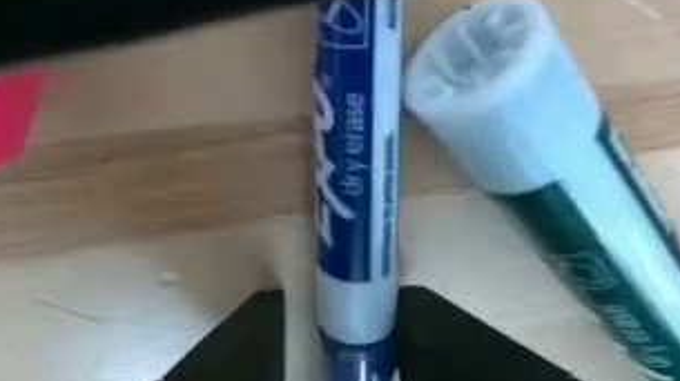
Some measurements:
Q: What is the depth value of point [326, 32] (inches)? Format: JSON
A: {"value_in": 2.8}
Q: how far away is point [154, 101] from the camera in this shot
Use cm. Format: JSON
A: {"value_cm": 7.5}
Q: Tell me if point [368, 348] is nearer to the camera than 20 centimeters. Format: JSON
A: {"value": true}
